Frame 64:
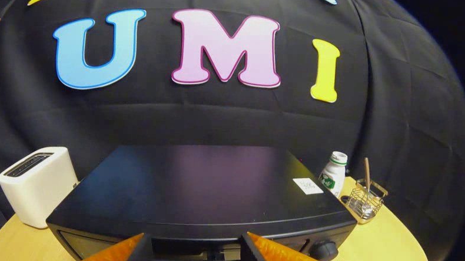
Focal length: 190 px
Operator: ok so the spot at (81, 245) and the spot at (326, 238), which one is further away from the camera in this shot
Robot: The spot at (326, 238).
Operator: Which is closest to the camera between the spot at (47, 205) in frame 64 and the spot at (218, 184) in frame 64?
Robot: The spot at (218, 184) in frame 64.
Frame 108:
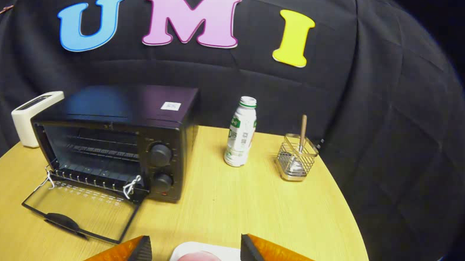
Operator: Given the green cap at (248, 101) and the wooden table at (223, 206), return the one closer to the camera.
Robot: The wooden table.
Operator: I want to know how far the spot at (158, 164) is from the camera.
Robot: Around 28.8 cm.
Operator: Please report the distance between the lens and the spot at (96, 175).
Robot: Around 31.6 cm.
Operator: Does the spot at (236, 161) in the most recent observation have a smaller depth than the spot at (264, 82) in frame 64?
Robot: Yes.
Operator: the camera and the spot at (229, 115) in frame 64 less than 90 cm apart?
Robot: Yes.
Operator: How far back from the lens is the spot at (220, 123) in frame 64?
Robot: Around 62.9 cm.
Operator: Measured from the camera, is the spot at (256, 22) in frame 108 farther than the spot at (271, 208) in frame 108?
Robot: Yes.
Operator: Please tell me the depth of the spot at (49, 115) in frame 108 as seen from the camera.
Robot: Around 25.3 cm.
